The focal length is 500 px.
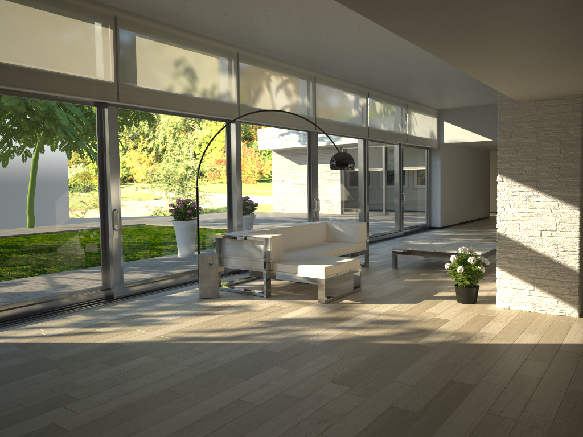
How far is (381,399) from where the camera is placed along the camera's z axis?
111 inches

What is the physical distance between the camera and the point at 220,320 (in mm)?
4551

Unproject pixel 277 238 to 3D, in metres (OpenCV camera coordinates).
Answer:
(-0.15, 0.29, 5.57)

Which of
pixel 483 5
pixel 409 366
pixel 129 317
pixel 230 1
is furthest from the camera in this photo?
pixel 230 1

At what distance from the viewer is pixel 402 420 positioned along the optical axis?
258 cm

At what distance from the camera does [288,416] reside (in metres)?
2.65

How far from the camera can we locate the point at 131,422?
8.53 feet

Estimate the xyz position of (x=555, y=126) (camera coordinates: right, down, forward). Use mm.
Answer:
(2340, -763, 4477)

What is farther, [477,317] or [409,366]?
[477,317]

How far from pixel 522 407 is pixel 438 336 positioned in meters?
1.29

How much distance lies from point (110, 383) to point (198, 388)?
22.5 inches

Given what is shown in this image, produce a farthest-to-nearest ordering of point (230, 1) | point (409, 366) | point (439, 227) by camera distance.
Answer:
point (439, 227) → point (230, 1) → point (409, 366)

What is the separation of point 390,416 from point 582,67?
2557mm

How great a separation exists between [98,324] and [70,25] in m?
2.82

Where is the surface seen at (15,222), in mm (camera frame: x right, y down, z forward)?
(-2556, 94, 4669)

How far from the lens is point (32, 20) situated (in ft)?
14.8

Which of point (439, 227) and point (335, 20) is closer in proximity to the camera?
point (335, 20)

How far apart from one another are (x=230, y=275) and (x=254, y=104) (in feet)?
7.77

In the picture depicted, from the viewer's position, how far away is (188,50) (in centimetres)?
602

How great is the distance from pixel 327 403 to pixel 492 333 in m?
1.87

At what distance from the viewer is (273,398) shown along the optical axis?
9.40 ft

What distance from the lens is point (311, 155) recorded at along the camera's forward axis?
325 inches

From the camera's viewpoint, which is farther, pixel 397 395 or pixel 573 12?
pixel 397 395
